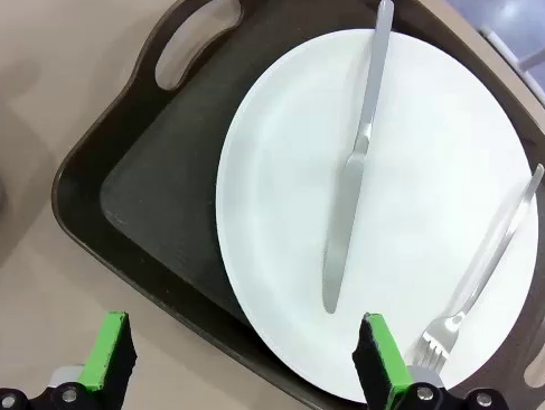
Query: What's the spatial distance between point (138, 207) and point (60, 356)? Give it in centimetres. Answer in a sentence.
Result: A string stretched from point (138, 207) to point (60, 356) would measure 10.5 centimetres.
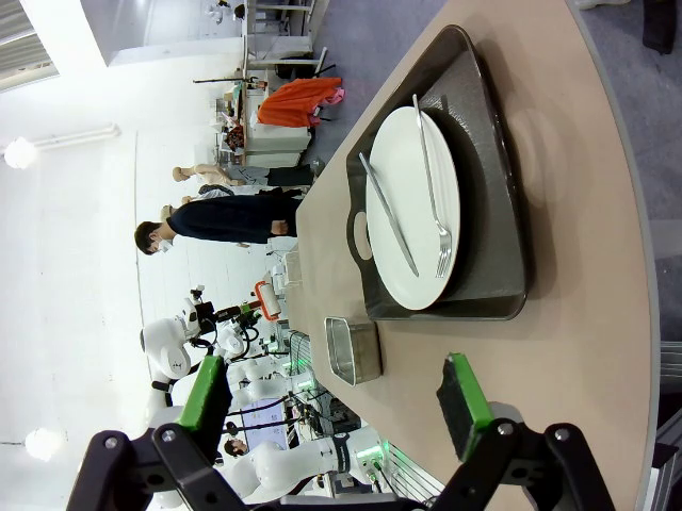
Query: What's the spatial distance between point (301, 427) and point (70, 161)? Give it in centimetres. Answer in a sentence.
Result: A string stretched from point (301, 427) to point (70, 161) would measure 404.8 centimetres.
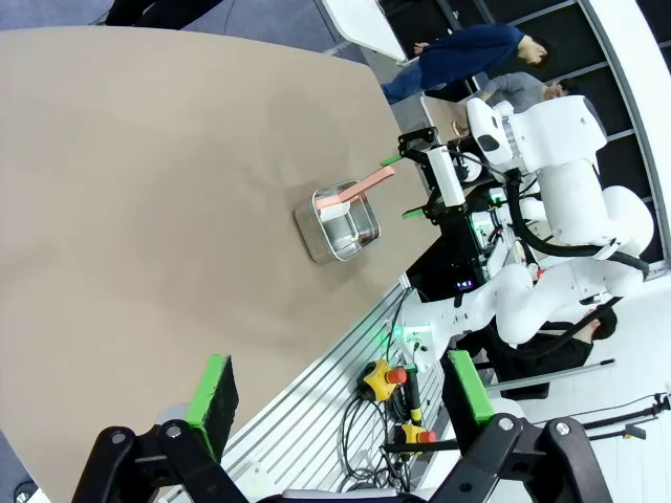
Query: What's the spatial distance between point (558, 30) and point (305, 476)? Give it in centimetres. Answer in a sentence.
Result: A string stretched from point (558, 30) to point (305, 476) would measure 425.6 centimetres.
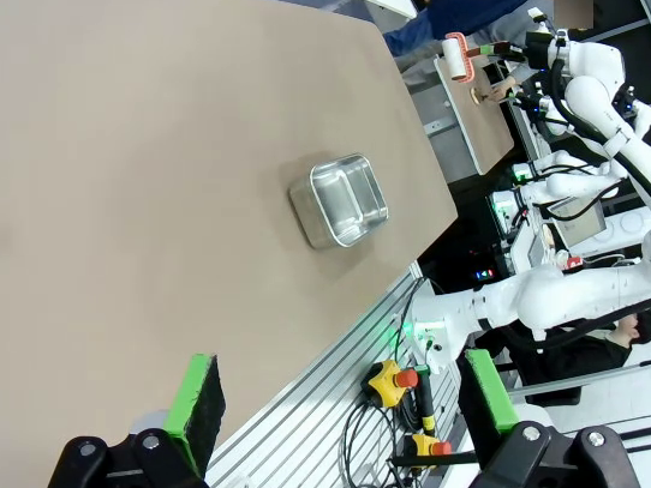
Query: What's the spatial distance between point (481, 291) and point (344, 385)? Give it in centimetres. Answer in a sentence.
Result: A string stretched from point (481, 291) to point (344, 385) would measure 42.6 centimetres.
